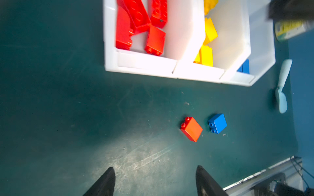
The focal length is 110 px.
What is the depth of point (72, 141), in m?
0.15
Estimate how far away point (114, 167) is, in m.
0.17
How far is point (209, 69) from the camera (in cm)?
21.1
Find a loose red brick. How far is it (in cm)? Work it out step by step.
Position in the image: (191, 129)
Edge pixels: (184, 121), (199, 136)
Span in pixels = sqrt((199 - 184)^2 + (136 - 121)^2) = 21 px
Real span ≈ 4.3 cm
Distance from the camera = focal length * real span / span in pixels = 110 * 4.3 / 21 = 22.5 cm
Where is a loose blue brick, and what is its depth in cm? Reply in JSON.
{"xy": [217, 123], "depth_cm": 25.5}
